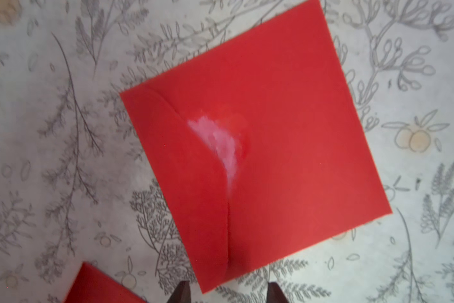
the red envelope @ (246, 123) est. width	10.6cm
